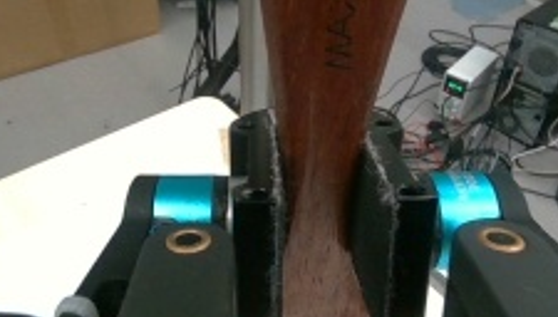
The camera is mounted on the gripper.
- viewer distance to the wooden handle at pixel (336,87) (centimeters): 7.7
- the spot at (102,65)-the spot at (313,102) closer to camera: spot at (313,102)
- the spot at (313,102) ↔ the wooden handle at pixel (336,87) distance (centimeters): 0.4
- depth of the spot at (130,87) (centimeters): 173.3
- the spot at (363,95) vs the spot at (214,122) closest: spot at (363,95)
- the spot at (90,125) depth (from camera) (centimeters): 158.8
